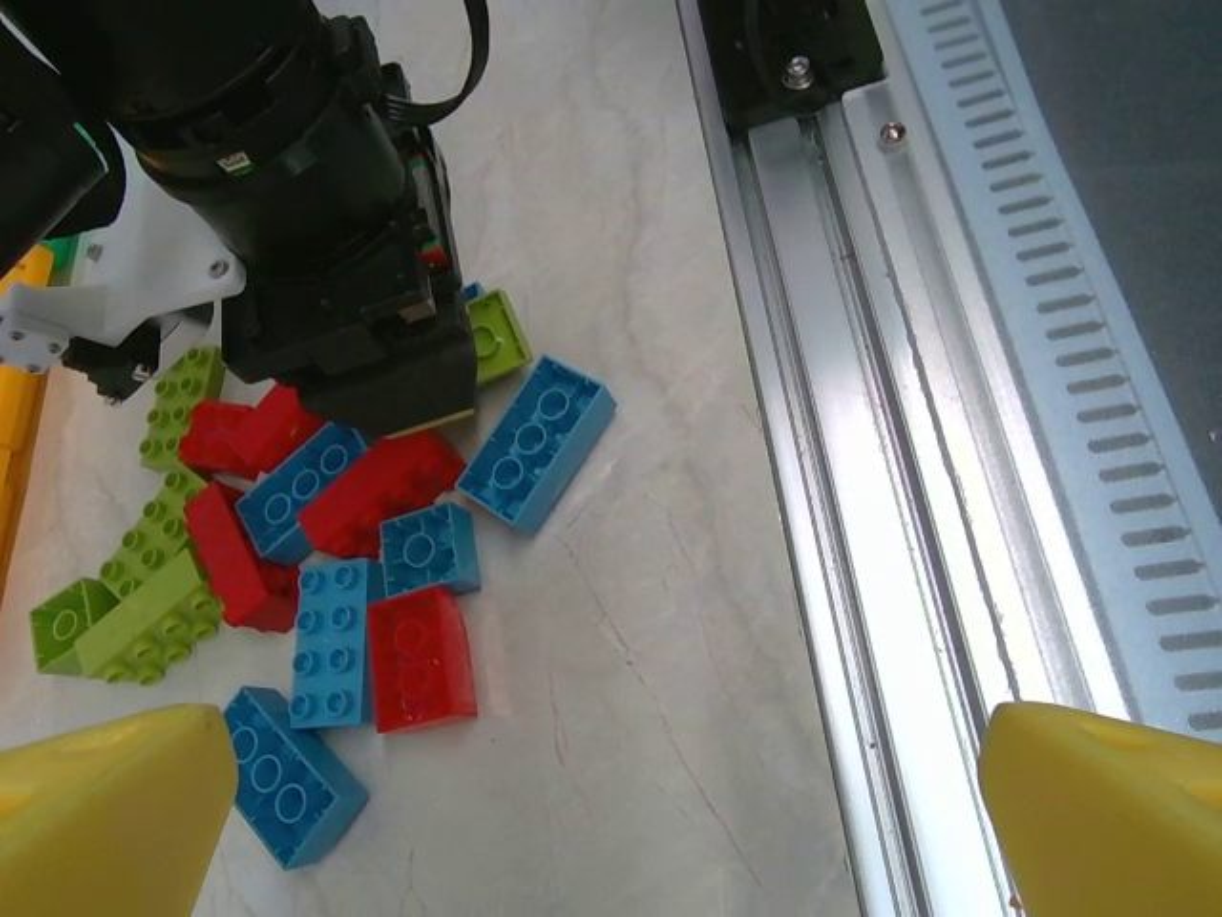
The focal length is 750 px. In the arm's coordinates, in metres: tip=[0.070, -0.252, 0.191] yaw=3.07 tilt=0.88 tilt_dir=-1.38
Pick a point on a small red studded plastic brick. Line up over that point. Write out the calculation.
Small red studded plastic brick: at (417, 631)
Going straight down, the gripper lands at: (766, 754)
Offset right in the image: about -0.121 m
Offset up in the image: about 0.044 m
Image right, in the arm's axes = (cos(yaw), sin(yaw)) = (cos(3.07), sin(3.07)) = (-0.997, 0.072)
Image up, in the arm's axes = (-sin(yaw), cos(yaw)) = (-0.072, -0.997)
Move = offset right * image right + offset up * image up = -0.121 * (-0.997, 0.072) + 0.044 * (-0.072, -0.997) = (0.117, -0.053) m
New position = tip + move = (0.070, -0.252) + (0.117, -0.053) = (0.187, -0.305) m
Length of the move = sqrt(0.117^2 + (-0.053)^2) = 0.128 m
Lined up before the move (within 0.02 m)? 0.128 >= 0.02, so no
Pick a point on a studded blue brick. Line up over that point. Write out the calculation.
Studded blue brick: at (270, 507)
Going straight down, the gripper lands at: (766, 754)
Offset right in the image: about -0.196 m
Offset up in the image: about 0.100 m
Image right, in the arm's axes = (cos(yaw), sin(yaw)) = (cos(3.07), sin(3.07)) = (-0.997, 0.072)
Image up, in the arm's axes = (-sin(yaw), cos(yaw)) = (-0.072, -0.997)
Move = offset right * image right + offset up * image up = -0.196 * (-0.997, 0.072) + 0.100 * (-0.072, -0.997) = (0.188, -0.114) m
New position = tip + move = (0.070, -0.252) + (0.188, -0.114) = (0.258, -0.366) m
Length of the move = sqrt(0.188^2 + (-0.114)^2) = 0.220 m
Lined up before the move (within 0.02 m)? 0.220 >= 0.02, so no
